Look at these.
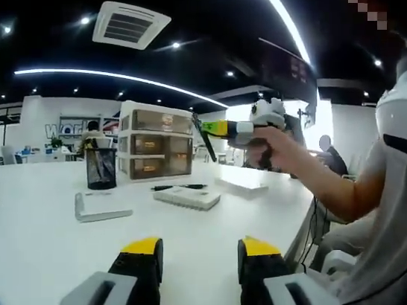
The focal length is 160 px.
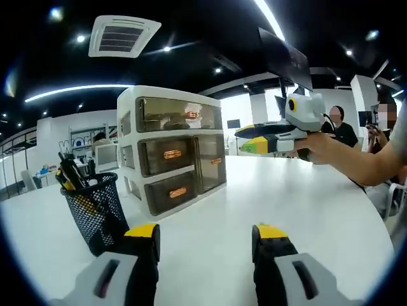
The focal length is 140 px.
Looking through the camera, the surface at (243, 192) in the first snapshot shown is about 37 cm away.
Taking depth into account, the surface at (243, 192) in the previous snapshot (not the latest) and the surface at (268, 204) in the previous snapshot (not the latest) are 9 cm apart.
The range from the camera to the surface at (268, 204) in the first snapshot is 29 cm.
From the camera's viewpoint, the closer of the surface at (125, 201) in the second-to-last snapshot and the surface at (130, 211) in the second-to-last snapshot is the surface at (130, 211) in the second-to-last snapshot.
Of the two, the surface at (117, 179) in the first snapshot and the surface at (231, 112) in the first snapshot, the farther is the surface at (231, 112) in the first snapshot.
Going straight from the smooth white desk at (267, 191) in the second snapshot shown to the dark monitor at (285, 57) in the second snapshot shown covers 91 cm.
